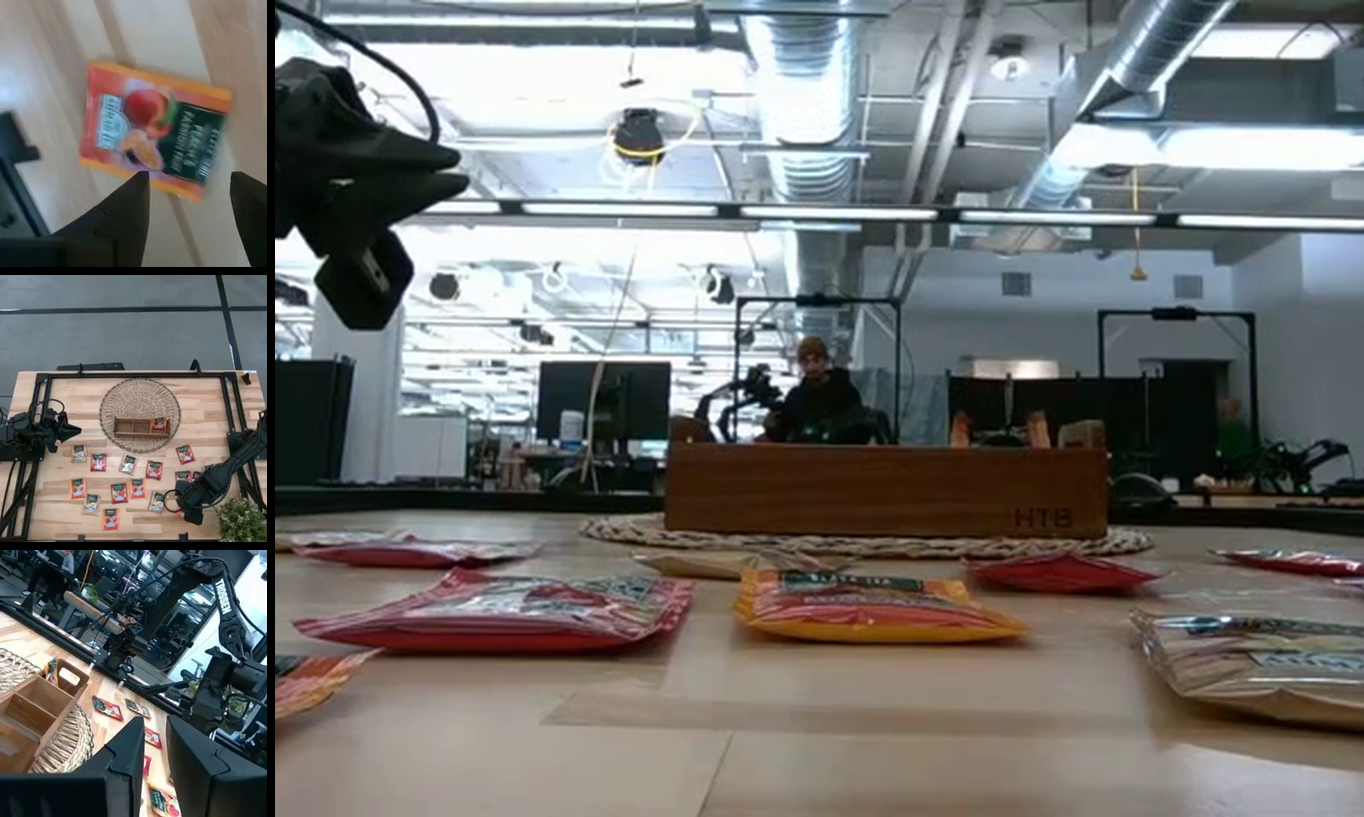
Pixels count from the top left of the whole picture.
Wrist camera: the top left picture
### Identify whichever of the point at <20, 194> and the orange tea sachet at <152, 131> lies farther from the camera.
point at <20, 194>

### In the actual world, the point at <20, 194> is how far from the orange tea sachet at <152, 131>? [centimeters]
11.5

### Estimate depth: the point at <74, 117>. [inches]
6.6

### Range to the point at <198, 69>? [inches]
5.2

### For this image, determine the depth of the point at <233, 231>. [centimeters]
15.7

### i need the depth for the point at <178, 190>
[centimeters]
15.4

